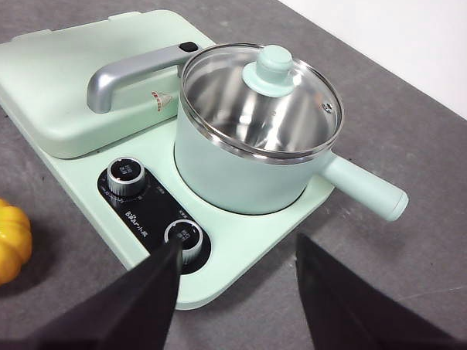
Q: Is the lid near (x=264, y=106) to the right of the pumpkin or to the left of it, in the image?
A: right
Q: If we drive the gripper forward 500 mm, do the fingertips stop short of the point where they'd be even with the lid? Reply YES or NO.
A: NO.
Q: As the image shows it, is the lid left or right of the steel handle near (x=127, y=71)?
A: right
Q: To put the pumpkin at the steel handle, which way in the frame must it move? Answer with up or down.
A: up
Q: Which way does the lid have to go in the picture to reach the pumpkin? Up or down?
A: down
